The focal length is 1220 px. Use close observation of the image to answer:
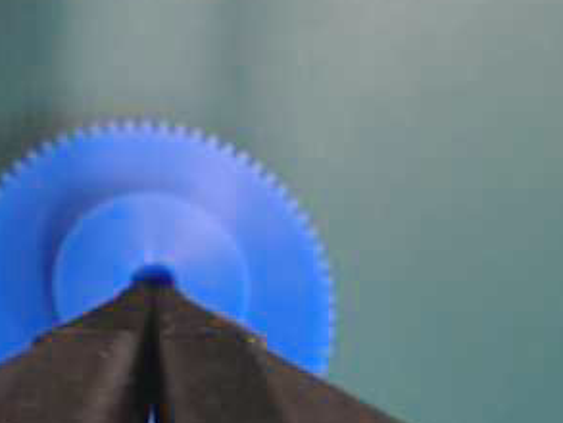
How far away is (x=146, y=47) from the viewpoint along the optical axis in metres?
0.337

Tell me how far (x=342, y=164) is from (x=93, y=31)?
0.078 metres

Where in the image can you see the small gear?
[141, 264]

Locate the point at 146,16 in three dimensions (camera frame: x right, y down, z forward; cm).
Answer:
(-3.7, -5.4, 34.0)

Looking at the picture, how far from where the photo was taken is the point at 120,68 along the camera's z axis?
1.091 ft

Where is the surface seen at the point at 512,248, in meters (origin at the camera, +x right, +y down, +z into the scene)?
(0.064, 0.011, 0.345)

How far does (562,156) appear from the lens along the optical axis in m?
0.360

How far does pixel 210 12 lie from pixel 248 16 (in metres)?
0.011

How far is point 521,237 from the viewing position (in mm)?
347

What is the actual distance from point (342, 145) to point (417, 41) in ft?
0.138

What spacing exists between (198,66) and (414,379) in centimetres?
10.3

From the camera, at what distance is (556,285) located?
0.345m

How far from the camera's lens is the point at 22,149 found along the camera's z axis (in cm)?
31.8

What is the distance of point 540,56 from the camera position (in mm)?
370

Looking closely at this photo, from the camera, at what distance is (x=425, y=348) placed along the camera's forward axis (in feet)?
1.077
